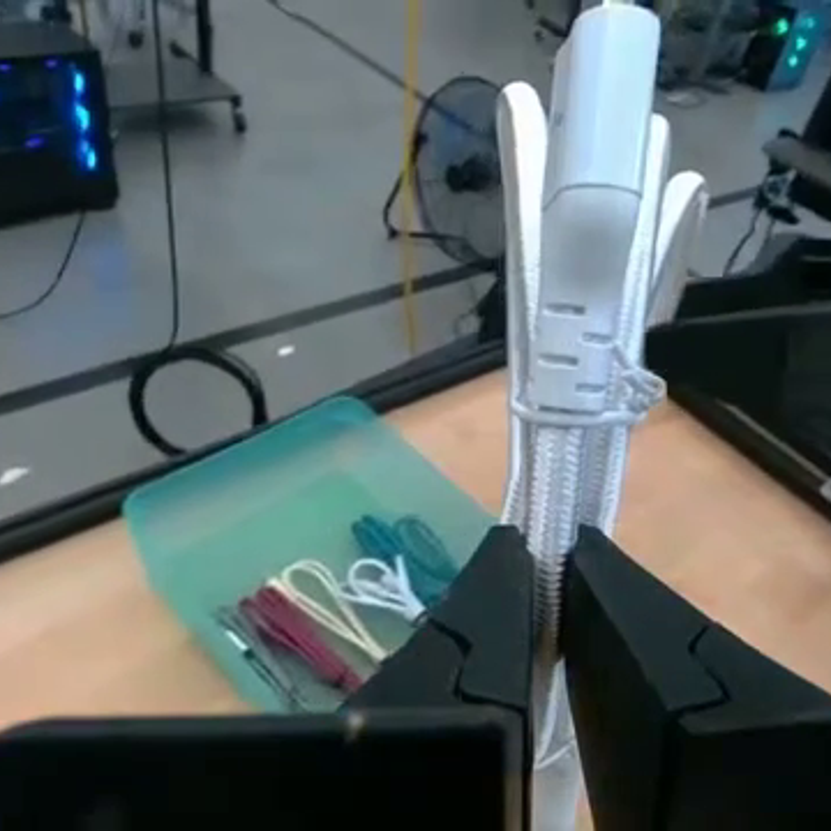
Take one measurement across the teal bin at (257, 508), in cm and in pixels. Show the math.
Actual size ≈ 19.4 cm
Opposite edges: (183, 621), (403, 442)
Apparent size = √((403 − 183)² + (621 − 442)²) = 284 px
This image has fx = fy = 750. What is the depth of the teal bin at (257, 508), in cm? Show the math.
Distance from the camera = focal length × actual size / apparent size = 750 × 19.4 / 284 = 51.2 cm
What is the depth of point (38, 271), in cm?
212.7
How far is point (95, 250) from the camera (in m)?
2.259
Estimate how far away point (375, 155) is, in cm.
317.4
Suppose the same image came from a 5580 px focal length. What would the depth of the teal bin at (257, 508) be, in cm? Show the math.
Distance from the camera = focal length × actual size / apparent size = 5580 × 19.4 / 284 = 381.2 cm
